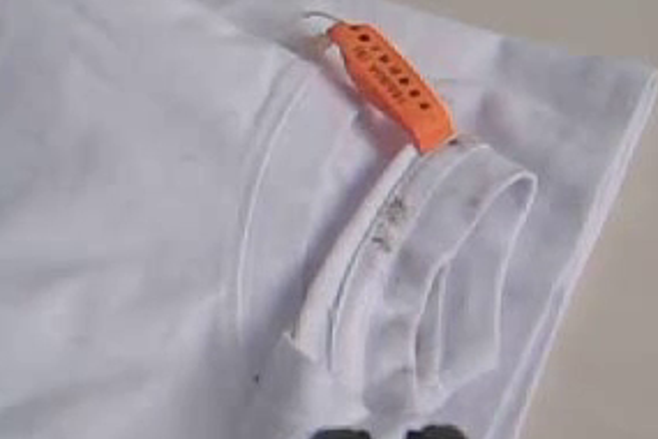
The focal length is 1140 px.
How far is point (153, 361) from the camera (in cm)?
32.4
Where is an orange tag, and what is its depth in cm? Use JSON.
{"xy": [386, 77], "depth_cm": 35.8}
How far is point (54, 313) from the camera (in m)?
0.329
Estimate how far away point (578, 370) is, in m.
0.331
